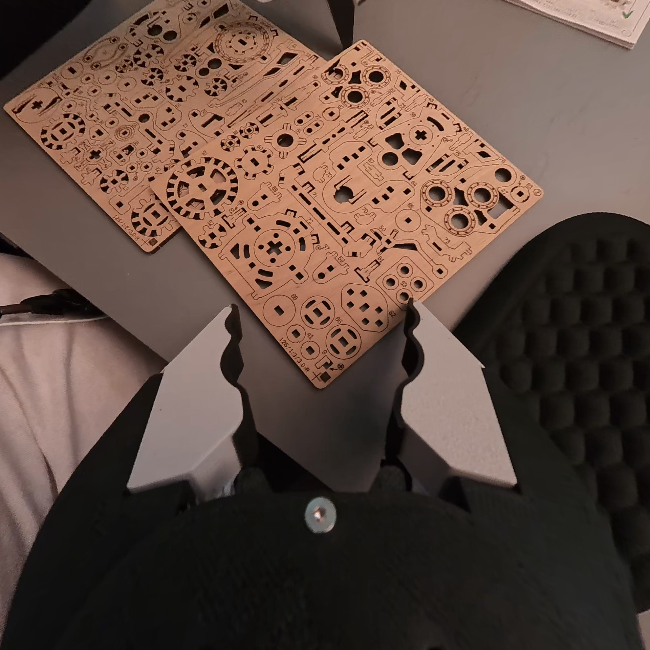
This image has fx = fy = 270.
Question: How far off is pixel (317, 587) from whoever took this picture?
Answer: 4.2 centimeters

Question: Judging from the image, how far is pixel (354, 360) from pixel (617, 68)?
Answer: 27.2 centimeters

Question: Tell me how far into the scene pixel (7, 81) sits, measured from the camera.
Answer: 19.9 centimeters

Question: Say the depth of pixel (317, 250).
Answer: 15.8 centimeters

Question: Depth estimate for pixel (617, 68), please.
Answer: 18.7 centimeters

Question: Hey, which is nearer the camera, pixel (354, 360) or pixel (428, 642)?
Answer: Pixel (428, 642)

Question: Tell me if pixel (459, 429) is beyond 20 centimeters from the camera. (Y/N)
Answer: N

